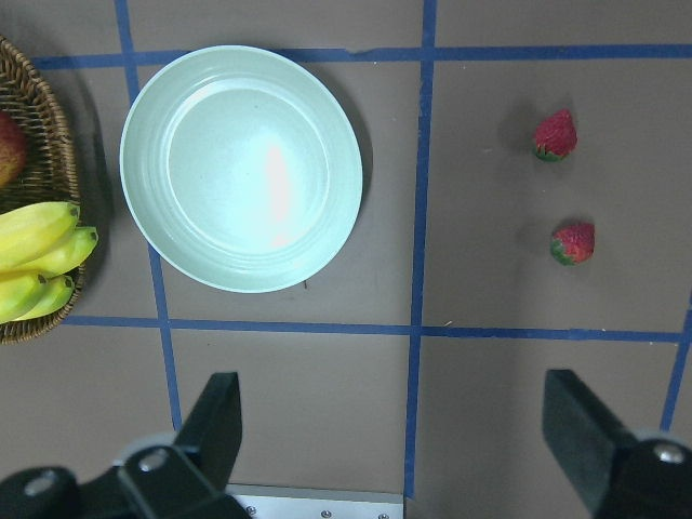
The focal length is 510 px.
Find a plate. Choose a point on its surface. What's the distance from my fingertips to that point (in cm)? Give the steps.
Where the fingertips would meet: at (391, 381), depth ≈ 15.9 cm
Plate: at (241, 168), depth ≈ 41.8 cm
Forward = object depth − fingertip depth = 41.8 − 15.9 = 25.9 cm
Right of the fingertips ≈ -10.5 cm
Down from the fingertips ≈ -11.3 cm
Total distance = √(forward² + right² + down²) = √(25.9² + (-10.5)² + (-11.3)²) = 30.1 cm
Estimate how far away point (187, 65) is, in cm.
37.8
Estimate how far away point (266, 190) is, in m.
0.423
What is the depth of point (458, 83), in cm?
38.9
